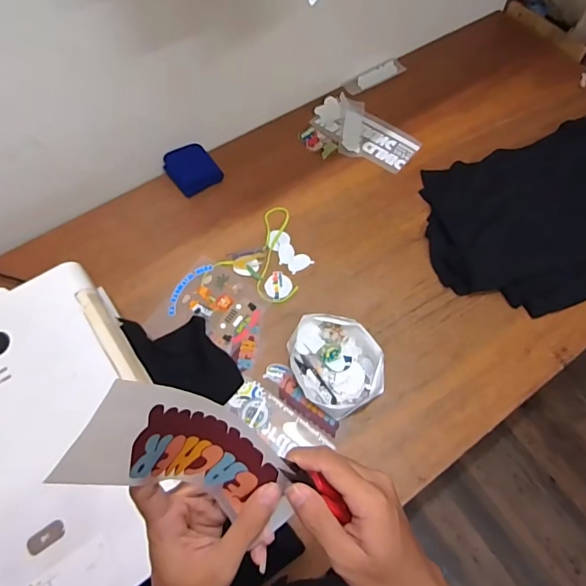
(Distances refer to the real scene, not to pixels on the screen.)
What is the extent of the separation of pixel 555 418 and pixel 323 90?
147.7 cm

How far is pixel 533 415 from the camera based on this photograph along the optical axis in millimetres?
1628

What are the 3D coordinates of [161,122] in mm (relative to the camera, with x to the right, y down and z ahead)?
(-308, -401, 1015)

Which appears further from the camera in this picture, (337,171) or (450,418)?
(337,171)

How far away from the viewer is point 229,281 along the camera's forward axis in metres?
0.942

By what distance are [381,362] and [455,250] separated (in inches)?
11.85

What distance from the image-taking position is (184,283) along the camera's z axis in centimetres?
94.2

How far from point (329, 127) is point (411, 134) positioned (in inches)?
8.77

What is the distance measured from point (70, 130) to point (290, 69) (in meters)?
0.546

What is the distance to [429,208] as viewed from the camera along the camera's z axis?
40.97 inches

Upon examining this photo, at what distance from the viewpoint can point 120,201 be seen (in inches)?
41.18

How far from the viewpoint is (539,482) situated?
1.525 meters

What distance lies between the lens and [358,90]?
1.244 meters

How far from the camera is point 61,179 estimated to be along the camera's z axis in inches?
37.89

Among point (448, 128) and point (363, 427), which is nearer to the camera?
point (363, 427)

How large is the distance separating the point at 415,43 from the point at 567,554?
171.6 cm

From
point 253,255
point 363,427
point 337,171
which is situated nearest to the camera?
point 363,427

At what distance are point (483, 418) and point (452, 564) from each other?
896 mm

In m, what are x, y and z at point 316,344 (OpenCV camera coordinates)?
(0.047, 0.104, 0.867)

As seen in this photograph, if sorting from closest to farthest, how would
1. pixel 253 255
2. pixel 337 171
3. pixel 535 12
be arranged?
pixel 253 255 → pixel 337 171 → pixel 535 12

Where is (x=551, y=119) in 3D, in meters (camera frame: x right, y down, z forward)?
(0.693, -0.465, 1.160)

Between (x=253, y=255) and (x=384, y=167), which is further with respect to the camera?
(x=384, y=167)

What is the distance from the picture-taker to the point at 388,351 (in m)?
0.877
